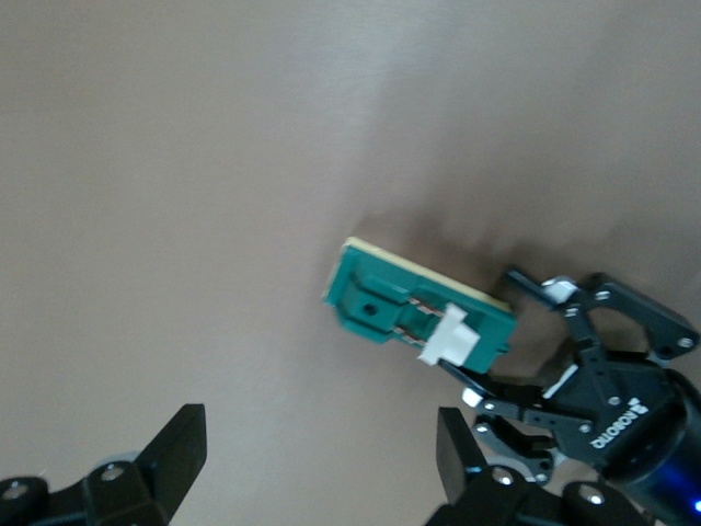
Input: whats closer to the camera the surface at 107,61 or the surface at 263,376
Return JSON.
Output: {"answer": "surface at 107,61"}
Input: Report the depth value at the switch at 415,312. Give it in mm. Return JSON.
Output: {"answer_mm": 268}
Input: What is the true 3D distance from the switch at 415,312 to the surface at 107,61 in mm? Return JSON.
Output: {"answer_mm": 257}
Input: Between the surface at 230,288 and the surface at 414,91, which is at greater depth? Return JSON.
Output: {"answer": "surface at 230,288"}
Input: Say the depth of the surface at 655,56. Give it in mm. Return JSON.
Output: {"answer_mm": 227}
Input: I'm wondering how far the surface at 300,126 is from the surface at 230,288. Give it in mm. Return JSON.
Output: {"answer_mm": 131}
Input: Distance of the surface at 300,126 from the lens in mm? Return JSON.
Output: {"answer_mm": 269}
